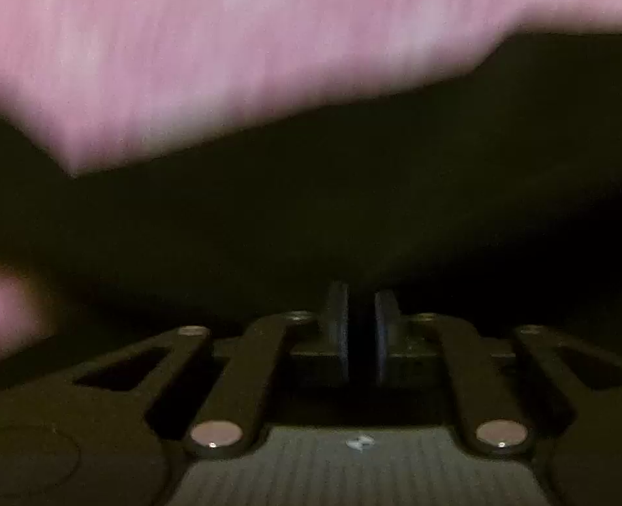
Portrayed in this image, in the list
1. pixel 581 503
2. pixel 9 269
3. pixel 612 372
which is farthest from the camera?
pixel 9 269

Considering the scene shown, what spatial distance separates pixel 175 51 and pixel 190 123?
70mm

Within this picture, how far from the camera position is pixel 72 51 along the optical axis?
333 mm

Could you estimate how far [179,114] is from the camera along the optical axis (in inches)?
11.92

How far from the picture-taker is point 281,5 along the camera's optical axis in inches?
13.21

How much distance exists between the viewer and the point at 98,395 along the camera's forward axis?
7.6cm

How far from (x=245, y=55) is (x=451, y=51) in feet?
0.476

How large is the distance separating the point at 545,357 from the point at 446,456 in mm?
32

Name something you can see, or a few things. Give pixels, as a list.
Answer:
- black fabric garment (370,205)

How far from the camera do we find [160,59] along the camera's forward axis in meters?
0.322

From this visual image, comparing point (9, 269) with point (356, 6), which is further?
point (356, 6)

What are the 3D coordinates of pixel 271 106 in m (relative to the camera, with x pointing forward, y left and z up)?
(0.291, 0.026, 0.089)

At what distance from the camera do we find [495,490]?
0.056m

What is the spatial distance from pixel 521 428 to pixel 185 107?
291 millimetres

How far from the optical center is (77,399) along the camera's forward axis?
7.5 centimetres

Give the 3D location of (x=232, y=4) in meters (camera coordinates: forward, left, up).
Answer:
(0.340, 0.065, 0.188)

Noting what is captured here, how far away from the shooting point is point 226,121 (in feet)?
0.960

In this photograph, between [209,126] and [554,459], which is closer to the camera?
[554,459]
